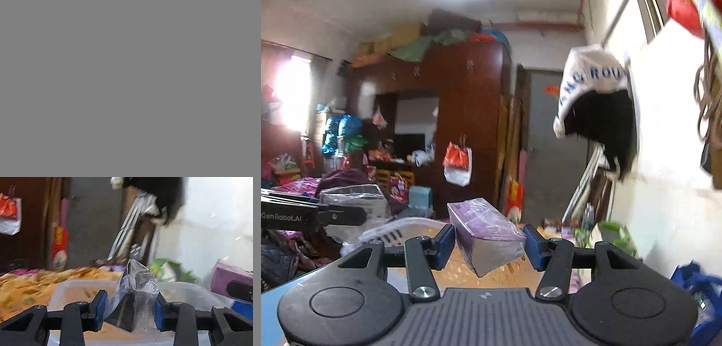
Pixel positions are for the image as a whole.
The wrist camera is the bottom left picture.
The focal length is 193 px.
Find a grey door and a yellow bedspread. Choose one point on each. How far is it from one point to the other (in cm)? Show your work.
Grey door: pixel (92, 196), depth ≈ 253.3 cm
Yellow bedspread: pixel (25, 292), depth ≈ 95.3 cm
Difference across the image ≈ 97.1 cm
Depth difference = 253.3 - 95.3 = 158.0 cm
Distance = √(difference across the image² + depth difference²) = √(97.1² + 158.0²) = 185.5 cm
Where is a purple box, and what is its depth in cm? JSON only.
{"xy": [231, 278], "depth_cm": 19.4}
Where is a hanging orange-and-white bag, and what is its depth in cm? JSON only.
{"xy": [7, 214], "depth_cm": 187.9}
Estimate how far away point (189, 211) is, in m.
1.220
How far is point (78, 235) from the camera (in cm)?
259.9
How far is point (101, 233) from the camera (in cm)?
269.7
